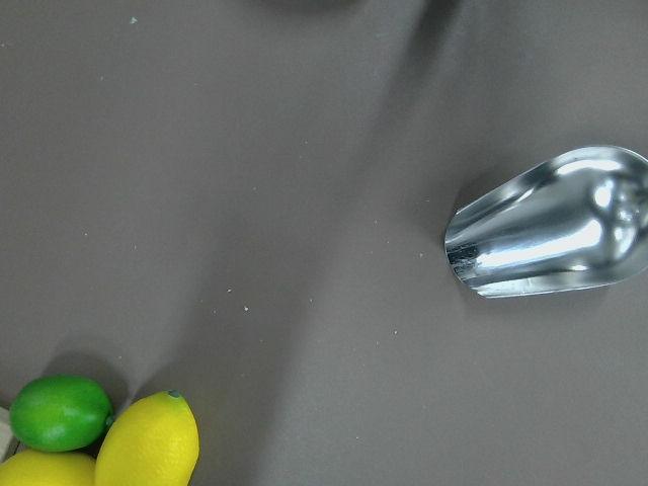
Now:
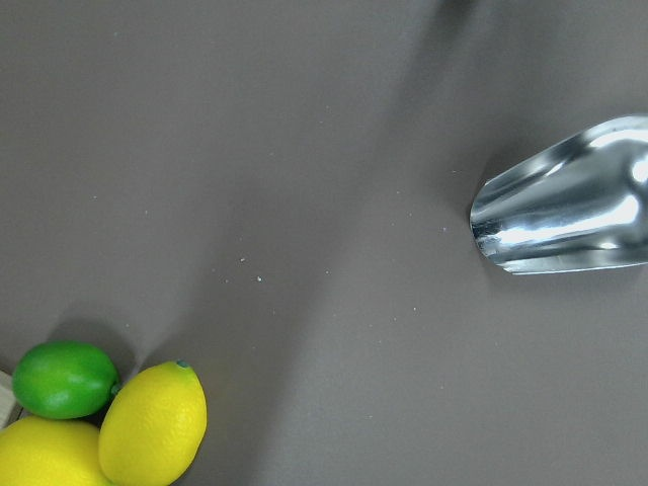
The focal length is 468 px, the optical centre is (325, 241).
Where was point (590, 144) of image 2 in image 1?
[556, 172]
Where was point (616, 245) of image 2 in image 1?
[583, 267]
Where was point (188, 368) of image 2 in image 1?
[180, 397]
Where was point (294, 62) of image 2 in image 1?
[273, 101]
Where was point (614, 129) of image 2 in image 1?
[575, 158]
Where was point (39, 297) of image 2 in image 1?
[34, 332]
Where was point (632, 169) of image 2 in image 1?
[594, 195]
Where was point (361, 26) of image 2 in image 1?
[336, 66]
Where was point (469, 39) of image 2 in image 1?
[438, 76]
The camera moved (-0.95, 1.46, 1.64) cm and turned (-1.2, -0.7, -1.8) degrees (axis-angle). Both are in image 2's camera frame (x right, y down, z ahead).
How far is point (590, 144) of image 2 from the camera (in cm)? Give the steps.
In image 1: (556, 172)
Lens distortion: small
Without the rotation = (556, 172) rotated by (1.2, 0.7, 1.8) degrees = (566, 169)
Parallax in y = 169 - 144 = 25 px
Pixels from centre = 169 - 241 = -72 px
Depth = (focal length × move down - pixels from centre × move ahead) / parallax = (468 × 1.46 - (-72) × 1.64) / 25 = (683.28 - (-118.08)) / 25 = 801.36 / 25 = 32.1 cm
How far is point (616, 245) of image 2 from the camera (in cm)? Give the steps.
In image 1: (583, 267)
Lens distortion: small
Without the rotation = (583, 267) rotated by (1.2, 0.7, 1.8) degrees = (589, 266)
Parallax in x = 589 - 616 = -27 px
Pixels from centre = 589 - 325 = 264 px
Depth = (focal length × move right - pixels from centre × move ahead) / parallax = (468 × (-0.95) - 264 × 1.64) / (-27) = (-444.6 - 432.96) / (-27) = -877.56 / (-27) = 32.5 cm
